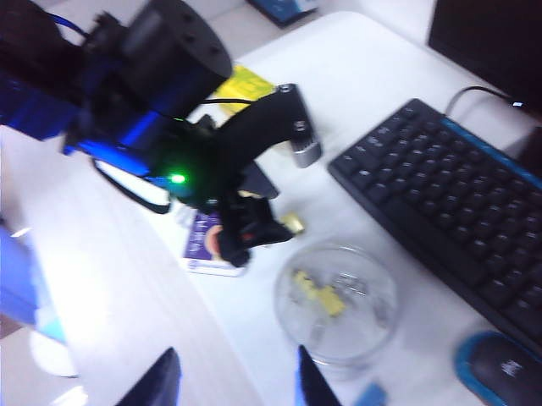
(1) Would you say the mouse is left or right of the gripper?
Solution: right
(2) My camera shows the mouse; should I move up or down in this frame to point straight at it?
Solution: down
